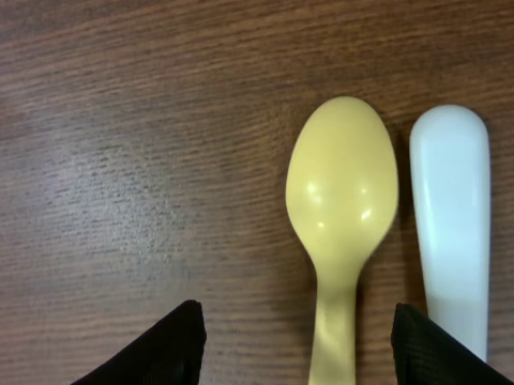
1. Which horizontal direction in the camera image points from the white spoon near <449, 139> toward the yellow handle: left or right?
left
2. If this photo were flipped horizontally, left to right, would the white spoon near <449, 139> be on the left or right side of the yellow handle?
left
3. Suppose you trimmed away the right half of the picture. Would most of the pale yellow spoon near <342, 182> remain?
no
